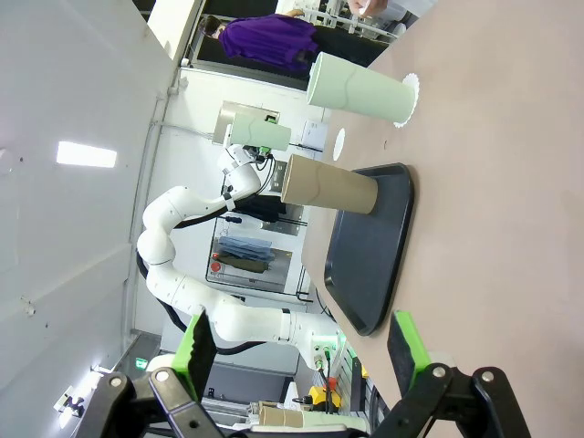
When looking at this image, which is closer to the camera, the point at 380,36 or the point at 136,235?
the point at 380,36

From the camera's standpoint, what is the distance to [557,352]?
0.537 feet

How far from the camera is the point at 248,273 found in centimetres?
433.3

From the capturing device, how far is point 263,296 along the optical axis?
435.0 centimetres

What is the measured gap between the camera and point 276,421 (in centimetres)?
64.4

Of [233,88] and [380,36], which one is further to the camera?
[233,88]

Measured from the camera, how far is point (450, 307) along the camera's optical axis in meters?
0.31

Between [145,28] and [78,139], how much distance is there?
143.9cm

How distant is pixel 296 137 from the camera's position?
4322 mm

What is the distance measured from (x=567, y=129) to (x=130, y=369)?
4.82 metres

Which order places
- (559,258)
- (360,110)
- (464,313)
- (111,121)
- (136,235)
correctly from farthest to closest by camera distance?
(136,235) → (111,121) → (360,110) → (464,313) → (559,258)

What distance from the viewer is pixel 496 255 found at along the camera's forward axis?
252mm

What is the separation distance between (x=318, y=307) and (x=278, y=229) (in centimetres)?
114.2

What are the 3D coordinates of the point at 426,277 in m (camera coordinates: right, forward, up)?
(0.149, 0.361, -0.057)

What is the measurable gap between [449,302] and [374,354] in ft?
0.59

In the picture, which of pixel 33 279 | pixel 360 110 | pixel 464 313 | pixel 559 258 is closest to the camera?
pixel 559 258

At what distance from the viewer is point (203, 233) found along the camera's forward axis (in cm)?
425.9

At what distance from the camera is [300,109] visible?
4293 millimetres

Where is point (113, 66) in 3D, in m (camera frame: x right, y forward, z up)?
(-1.635, 2.384, 1.443)

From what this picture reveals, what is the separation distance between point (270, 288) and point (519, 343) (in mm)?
4272

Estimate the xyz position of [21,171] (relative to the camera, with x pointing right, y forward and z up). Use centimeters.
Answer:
(-175.0, 155.7, 36.3)

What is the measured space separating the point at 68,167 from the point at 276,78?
302.4cm

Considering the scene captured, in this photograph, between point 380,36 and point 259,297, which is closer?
point 380,36
